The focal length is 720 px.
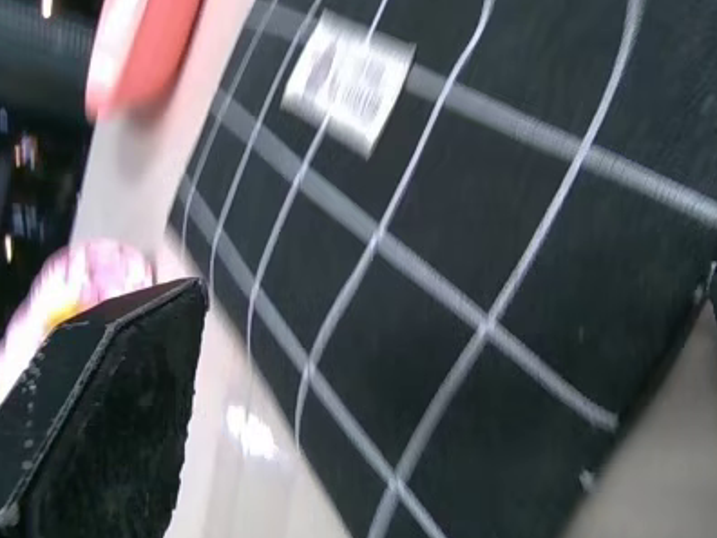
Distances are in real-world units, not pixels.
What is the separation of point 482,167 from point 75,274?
0.814ft

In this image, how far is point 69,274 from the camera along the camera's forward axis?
33.0 cm

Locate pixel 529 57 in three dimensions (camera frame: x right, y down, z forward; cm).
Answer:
(3.2, -3.9, 13.1)

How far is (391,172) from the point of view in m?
0.161

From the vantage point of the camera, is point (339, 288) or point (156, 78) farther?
point (156, 78)

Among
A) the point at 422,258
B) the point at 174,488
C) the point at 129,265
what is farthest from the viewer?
the point at 129,265

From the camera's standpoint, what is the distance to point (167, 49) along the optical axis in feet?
1.258

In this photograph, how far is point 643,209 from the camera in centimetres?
10.4

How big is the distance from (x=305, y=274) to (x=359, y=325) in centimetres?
3.2

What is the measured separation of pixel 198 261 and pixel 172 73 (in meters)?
0.166

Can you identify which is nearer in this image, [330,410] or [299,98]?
[330,410]

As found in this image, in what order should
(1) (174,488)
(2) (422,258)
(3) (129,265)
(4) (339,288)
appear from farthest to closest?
1. (3) (129,265)
2. (4) (339,288)
3. (2) (422,258)
4. (1) (174,488)

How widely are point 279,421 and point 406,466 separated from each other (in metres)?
0.061

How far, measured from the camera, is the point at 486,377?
12.2 centimetres

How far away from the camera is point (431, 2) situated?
0.165 meters

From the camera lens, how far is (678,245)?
0.325 ft

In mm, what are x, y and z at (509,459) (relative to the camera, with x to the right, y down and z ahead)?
(25, 31, 116)

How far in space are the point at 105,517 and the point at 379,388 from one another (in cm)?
8.5

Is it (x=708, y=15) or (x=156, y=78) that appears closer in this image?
(x=708, y=15)

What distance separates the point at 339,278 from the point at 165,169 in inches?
8.23

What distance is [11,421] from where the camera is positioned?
0.064 meters

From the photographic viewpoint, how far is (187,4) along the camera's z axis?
0.379 metres

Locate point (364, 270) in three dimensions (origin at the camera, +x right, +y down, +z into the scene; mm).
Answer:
(2, 1, 162)
